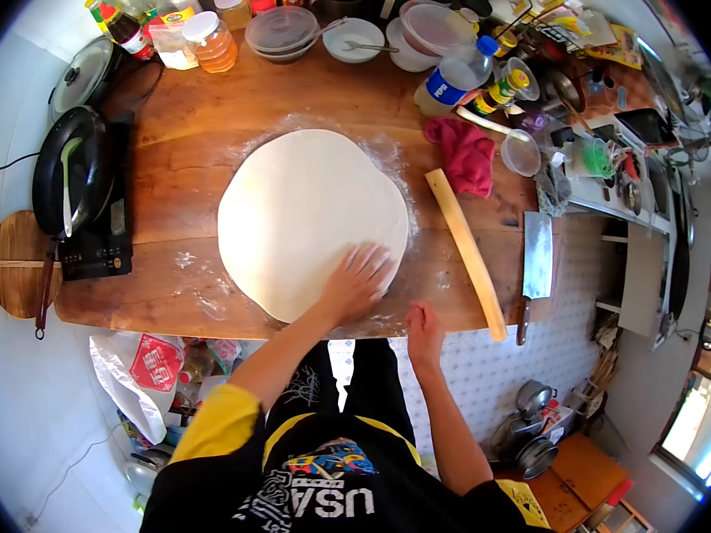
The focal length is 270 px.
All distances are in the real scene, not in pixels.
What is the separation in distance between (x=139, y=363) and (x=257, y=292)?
22.96 inches

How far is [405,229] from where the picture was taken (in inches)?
21.17

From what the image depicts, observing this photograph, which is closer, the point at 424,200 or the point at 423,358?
the point at 423,358

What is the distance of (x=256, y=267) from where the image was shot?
0.506m

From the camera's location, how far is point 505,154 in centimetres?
51.9

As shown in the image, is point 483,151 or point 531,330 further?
point 531,330

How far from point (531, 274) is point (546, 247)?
0.294 feet

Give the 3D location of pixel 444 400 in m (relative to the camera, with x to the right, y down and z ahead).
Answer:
(0.142, 0.212, 0.383)

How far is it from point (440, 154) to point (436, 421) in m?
0.502

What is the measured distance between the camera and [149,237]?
0.472 m

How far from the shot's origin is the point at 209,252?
0.498 metres

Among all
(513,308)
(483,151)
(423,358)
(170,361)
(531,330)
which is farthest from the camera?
(531,330)

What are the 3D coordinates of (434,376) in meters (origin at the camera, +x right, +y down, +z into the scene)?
(0.131, 0.180, 0.412)

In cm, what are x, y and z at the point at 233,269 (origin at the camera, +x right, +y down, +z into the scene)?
(-24.2, 0.5, 50.5)

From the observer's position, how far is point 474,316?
23.00 inches

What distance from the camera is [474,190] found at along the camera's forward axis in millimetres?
523

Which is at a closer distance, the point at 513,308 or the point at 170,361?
the point at 513,308

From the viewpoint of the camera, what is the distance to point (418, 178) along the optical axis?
1.720ft

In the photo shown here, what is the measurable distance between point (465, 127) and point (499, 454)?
6.795ft

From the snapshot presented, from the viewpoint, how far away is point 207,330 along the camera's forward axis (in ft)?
1.702

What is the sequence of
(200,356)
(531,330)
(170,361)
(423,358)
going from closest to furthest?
1. (423,358)
2. (170,361)
3. (200,356)
4. (531,330)

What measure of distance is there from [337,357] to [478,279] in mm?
923

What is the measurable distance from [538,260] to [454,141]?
371 millimetres
